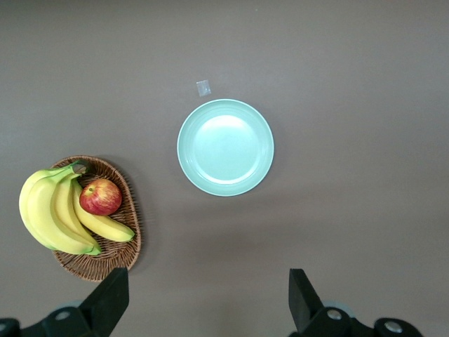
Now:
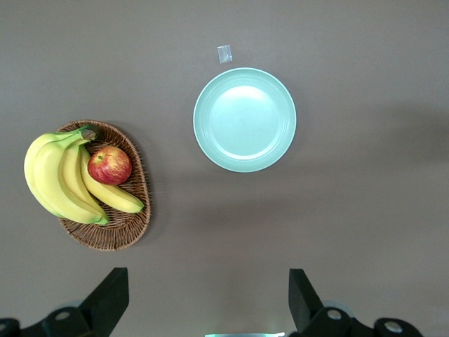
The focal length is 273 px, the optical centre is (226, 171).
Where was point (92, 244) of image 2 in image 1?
[85, 276]
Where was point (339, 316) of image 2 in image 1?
on the gripper
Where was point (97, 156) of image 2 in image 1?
[88, 189]
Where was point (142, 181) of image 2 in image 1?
[131, 210]
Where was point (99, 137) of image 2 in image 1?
[91, 171]
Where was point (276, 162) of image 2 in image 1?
[259, 184]
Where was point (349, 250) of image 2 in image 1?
[339, 267]
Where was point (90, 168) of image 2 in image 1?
[81, 200]
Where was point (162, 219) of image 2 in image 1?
[153, 246]
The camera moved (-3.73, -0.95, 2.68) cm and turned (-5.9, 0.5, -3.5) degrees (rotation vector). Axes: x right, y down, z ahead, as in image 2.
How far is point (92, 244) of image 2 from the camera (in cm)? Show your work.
Match in image 1: (85, 276)
Lens distortion: small
With the camera's turn undone = (85, 276) rotated by (5.9, -0.5, 3.5) degrees = (81, 237)
Parallax in x = 81 - 92 = -11 px
Pixels from centre = 81 - 226 = -145 px
Depth = (focal length * move right - pixels from centre * move ahead) / parallax = (273 * (-3.73) - (-145) * 2.68) / (-11) = (-1018.29 - (-388.6)) / (-11) = -629.69 / (-11) = 57.2 cm
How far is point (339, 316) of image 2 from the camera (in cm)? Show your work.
Match in image 1: it moves with the camera, so can't triangulate
Depth ~ 10.2 cm
